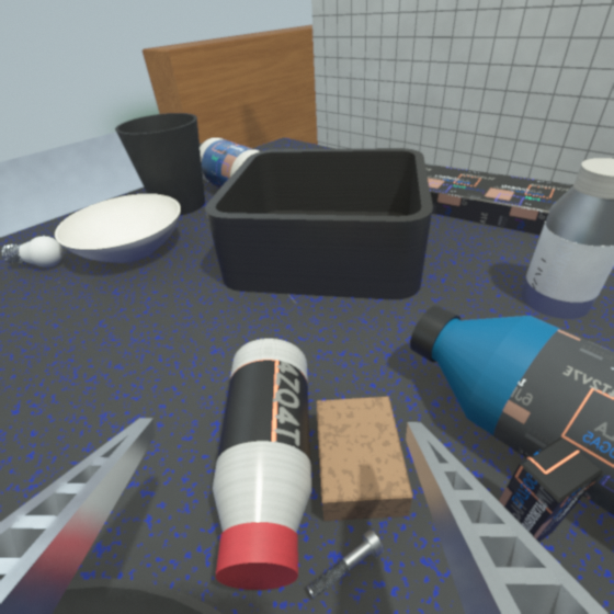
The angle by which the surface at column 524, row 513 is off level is 90 deg.
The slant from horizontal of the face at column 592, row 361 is 1 deg.
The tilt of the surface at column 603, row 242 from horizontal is 89 deg.
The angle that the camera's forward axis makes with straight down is 51 deg.
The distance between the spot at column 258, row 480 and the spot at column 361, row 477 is 4.7 cm.
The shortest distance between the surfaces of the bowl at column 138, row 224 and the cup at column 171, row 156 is 1.5 cm.
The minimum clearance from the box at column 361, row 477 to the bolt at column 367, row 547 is 0.6 cm.
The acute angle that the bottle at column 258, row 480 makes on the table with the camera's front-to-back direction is 1 deg.
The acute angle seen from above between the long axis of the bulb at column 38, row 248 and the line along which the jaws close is 1 deg.
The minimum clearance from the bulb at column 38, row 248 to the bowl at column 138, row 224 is 1.1 cm.
